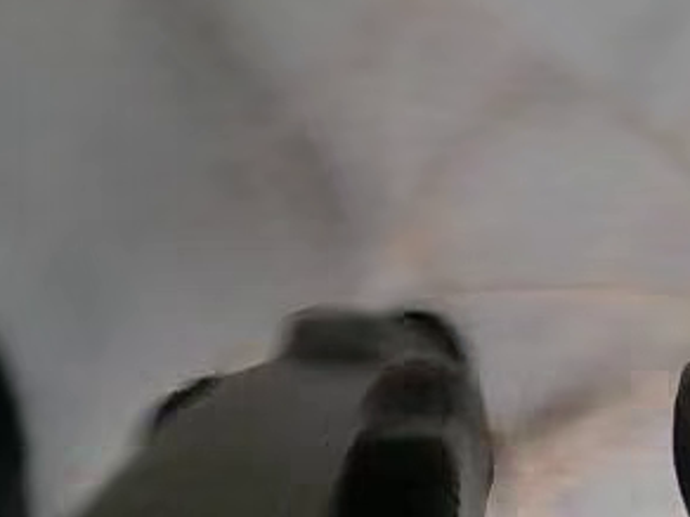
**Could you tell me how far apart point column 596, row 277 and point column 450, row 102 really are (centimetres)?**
14.7 cm.

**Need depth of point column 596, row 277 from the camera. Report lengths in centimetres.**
59.6 cm.

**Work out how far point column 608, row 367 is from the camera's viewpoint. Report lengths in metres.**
0.593 m.

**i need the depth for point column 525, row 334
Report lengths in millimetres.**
604 mm.

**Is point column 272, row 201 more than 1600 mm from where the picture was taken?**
Nope.

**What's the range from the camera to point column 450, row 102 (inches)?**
24.4 in.

